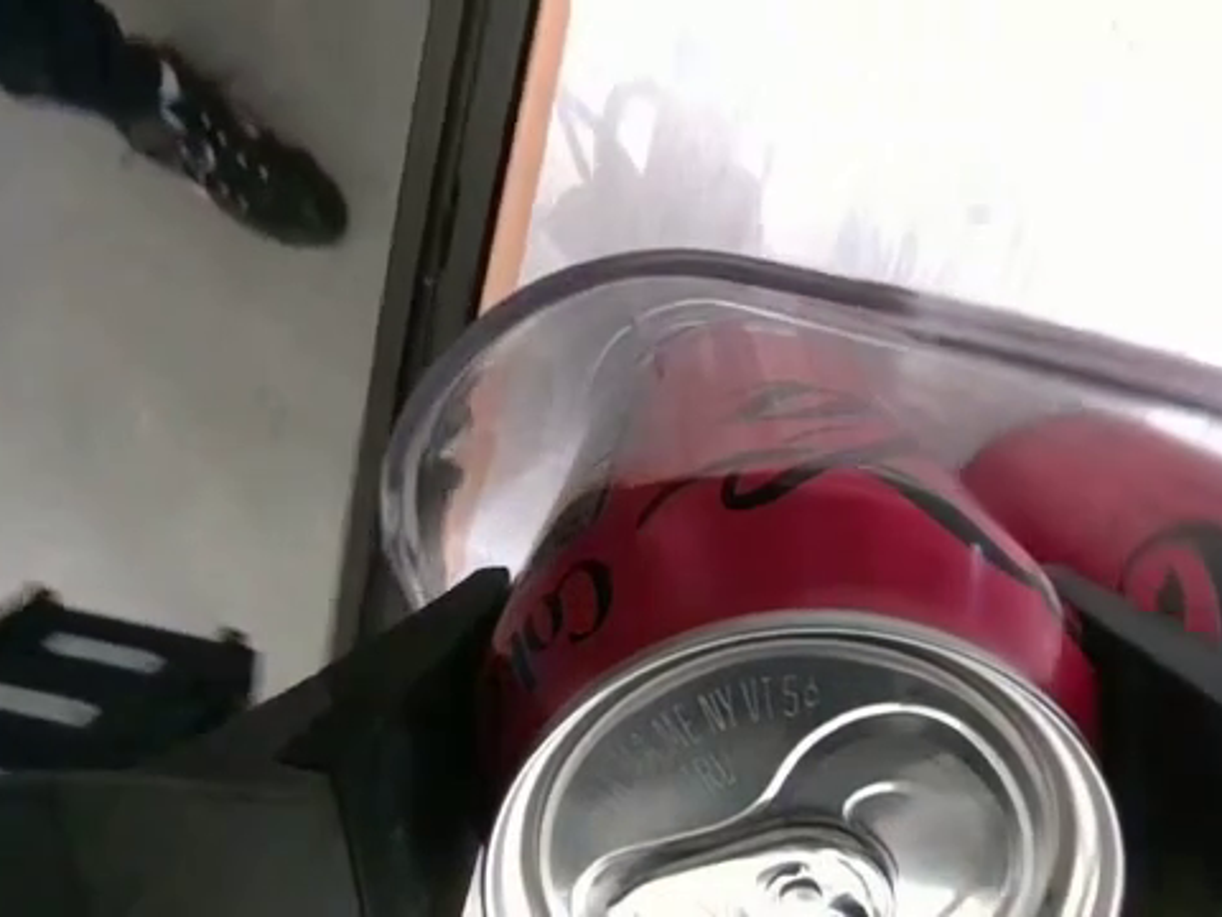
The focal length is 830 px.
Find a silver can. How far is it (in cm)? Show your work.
Location: (813, 765)
Edges: (525, 764), (1093, 764)
Span in the image = 1093 - 525 = 568 px
Real span ≈ 4.8 cm
Depth = focal length * real span / span in the image = 830 * 4.8 / 568 = 7.0 cm
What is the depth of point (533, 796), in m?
0.068
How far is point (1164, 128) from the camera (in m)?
0.186
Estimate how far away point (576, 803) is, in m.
0.069
